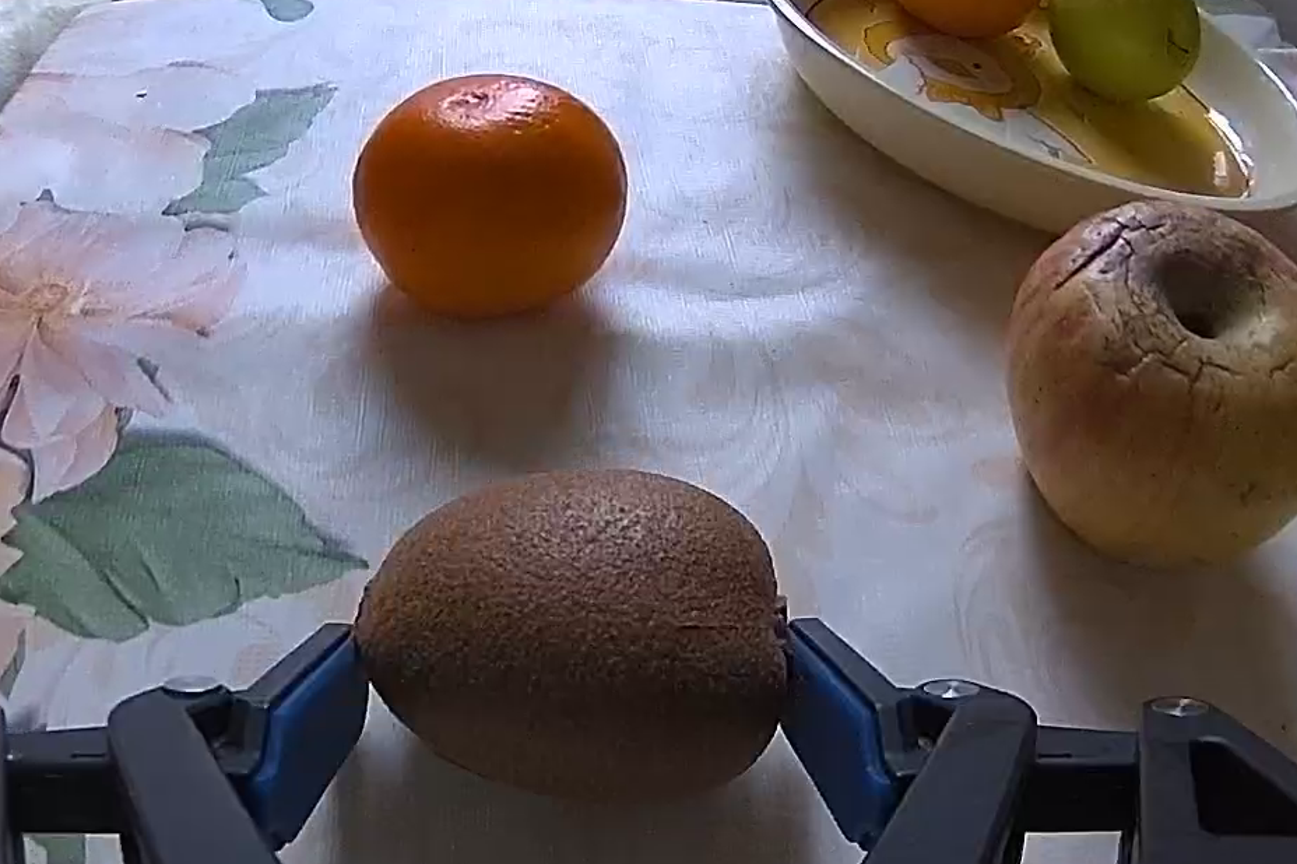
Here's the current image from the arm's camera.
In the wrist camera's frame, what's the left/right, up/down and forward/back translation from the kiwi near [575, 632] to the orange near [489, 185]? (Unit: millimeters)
left 16, up 70, forward 78
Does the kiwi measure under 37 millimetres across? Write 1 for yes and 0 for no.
0
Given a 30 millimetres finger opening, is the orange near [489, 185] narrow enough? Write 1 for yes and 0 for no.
0
